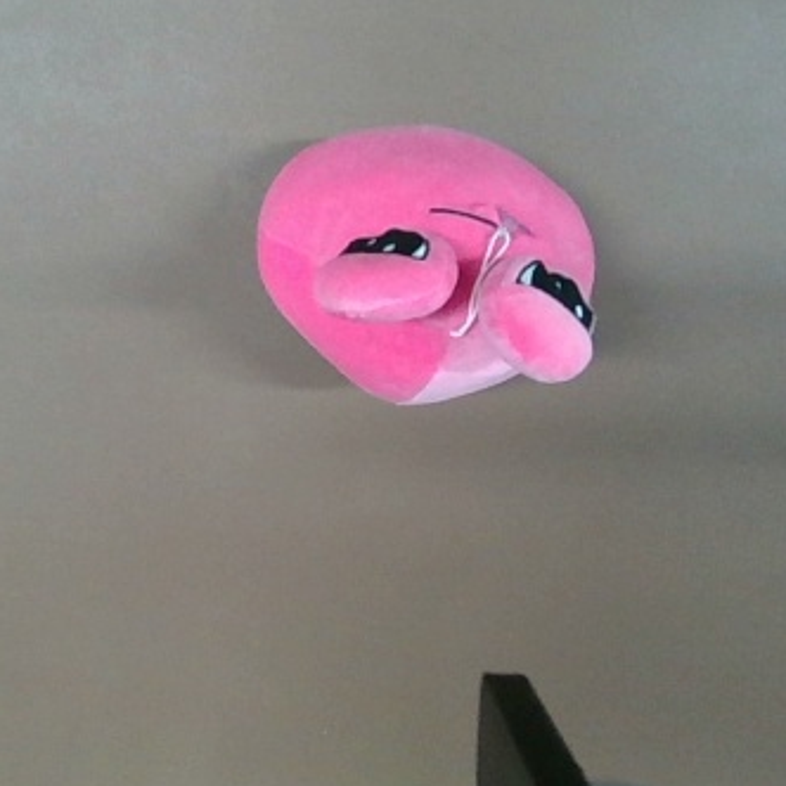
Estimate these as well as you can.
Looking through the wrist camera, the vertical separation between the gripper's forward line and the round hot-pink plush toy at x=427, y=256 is 96 millimetres up.
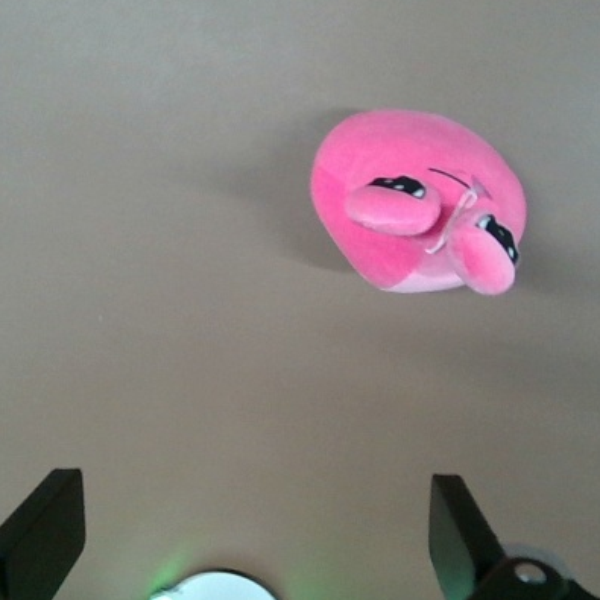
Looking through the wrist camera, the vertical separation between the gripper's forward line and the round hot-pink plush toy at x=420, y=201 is 99 millimetres up.
